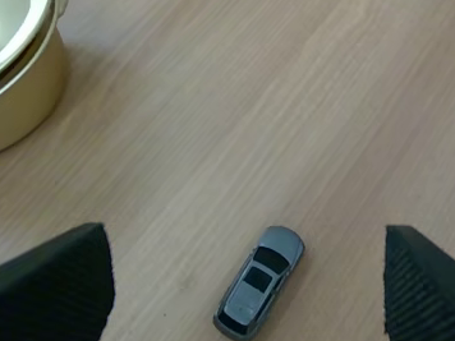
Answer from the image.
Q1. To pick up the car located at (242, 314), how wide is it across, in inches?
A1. Maybe 1.0 in.

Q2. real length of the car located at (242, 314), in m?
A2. It measures roughly 0.067 m.

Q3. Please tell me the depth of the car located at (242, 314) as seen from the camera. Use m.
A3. Roughly 0.264 m.

